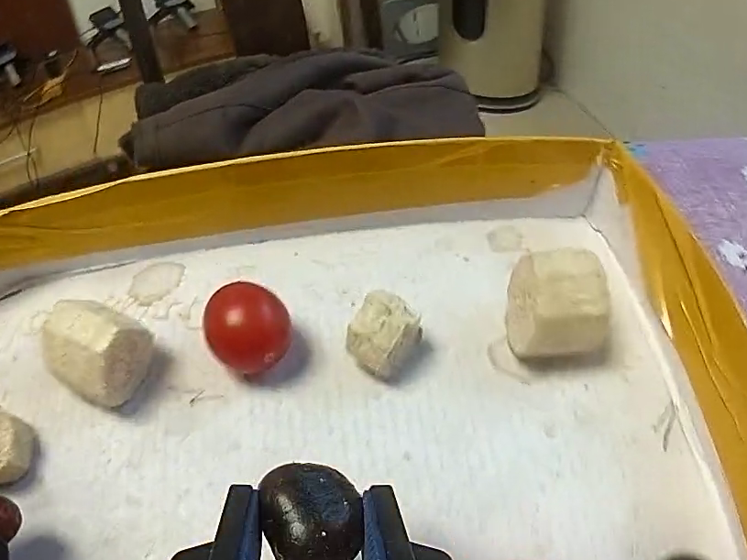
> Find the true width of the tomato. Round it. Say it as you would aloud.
three centimetres
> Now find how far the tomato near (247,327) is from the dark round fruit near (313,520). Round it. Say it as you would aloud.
eight centimetres
